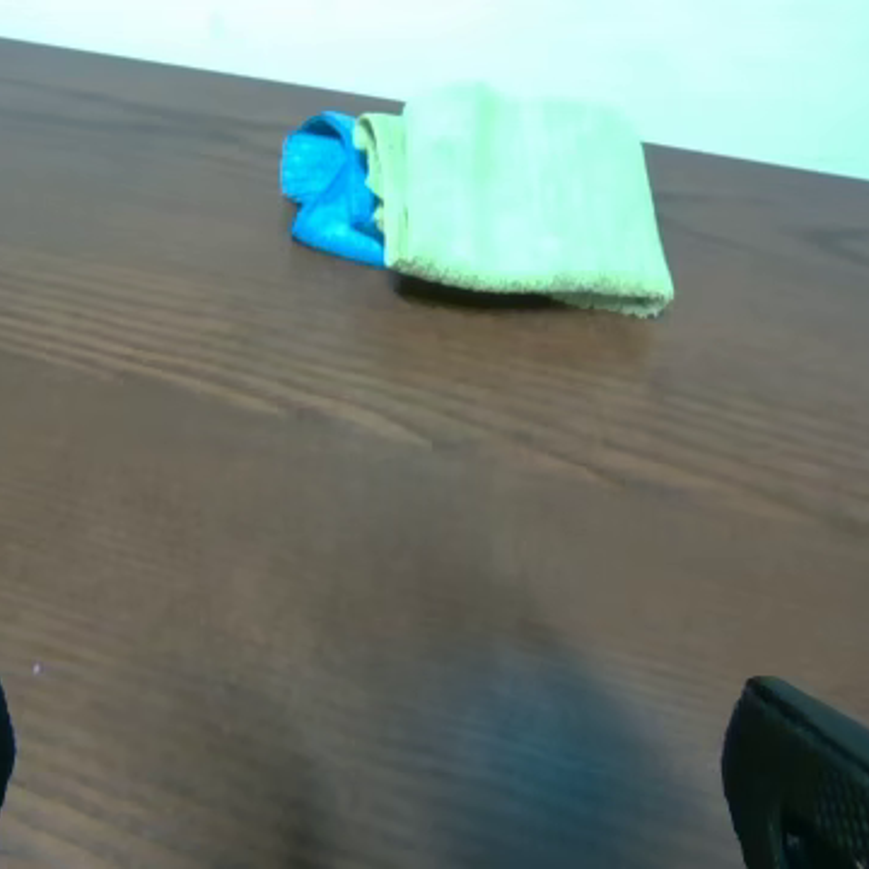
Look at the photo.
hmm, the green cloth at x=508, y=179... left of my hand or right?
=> right
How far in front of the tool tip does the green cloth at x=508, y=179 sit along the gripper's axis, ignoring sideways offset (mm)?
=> 327 millimetres
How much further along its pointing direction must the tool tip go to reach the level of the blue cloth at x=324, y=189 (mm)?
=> 368 millimetres
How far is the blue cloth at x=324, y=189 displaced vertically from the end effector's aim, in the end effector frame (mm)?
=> 5 millimetres up
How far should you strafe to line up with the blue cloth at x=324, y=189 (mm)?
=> 20 millimetres to the left
